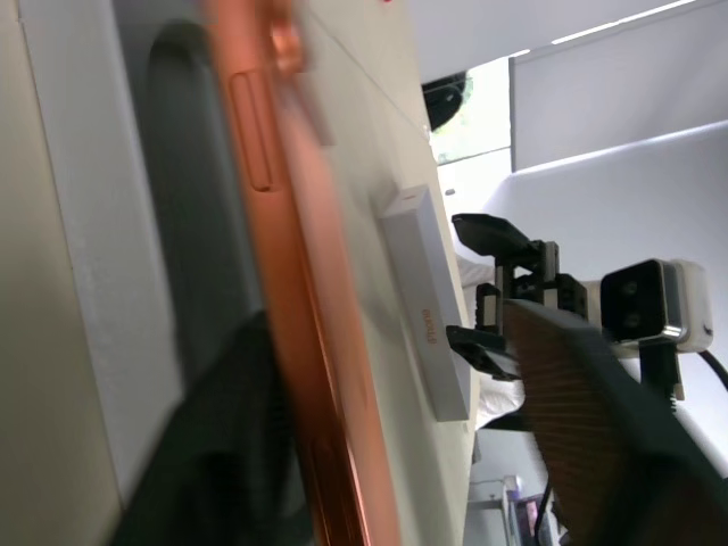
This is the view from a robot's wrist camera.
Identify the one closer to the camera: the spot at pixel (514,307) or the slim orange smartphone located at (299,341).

The slim orange smartphone located at (299,341).

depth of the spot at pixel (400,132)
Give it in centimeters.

Roughly 48.0 cm.

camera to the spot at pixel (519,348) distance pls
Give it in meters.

Roughly 0.095 m.

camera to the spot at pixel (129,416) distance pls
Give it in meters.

Roughly 0.088 m.

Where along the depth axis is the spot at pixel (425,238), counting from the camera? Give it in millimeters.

Roughly 366 mm.

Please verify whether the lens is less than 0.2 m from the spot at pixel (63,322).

Yes.

